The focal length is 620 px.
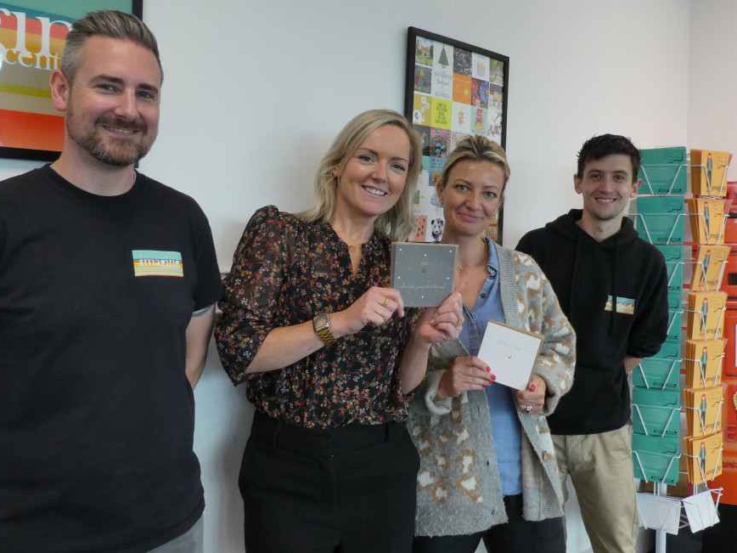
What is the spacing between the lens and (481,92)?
2.60m

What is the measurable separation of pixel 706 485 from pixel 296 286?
2794 millimetres

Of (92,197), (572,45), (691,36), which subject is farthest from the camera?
(691,36)

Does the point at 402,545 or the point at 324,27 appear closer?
the point at 402,545

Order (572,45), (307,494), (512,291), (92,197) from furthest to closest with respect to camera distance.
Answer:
(572,45), (512,291), (307,494), (92,197)

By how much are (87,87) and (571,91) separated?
8.18 ft

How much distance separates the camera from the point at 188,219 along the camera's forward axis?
142 cm

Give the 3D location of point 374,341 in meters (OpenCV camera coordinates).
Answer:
(0.02, 0.17, 1.65)

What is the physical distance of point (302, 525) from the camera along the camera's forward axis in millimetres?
1532

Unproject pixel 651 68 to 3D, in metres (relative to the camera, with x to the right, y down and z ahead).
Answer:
(1.68, -1.24, 3.65)

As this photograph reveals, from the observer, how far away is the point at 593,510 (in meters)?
2.55

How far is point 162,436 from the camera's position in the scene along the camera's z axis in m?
1.31

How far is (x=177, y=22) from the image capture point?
5.56ft

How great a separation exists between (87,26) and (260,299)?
2.22ft

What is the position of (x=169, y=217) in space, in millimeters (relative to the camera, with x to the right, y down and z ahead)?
(-442, -130, 1375)

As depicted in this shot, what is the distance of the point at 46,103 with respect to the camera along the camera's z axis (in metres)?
1.48

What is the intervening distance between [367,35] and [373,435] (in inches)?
54.4

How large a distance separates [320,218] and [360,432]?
1.90 feet

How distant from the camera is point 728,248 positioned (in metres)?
3.03

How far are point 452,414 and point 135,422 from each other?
37.0 inches

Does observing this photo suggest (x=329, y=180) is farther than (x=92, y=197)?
Yes

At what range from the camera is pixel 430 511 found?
179 centimetres

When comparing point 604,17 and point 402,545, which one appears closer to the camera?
point 402,545
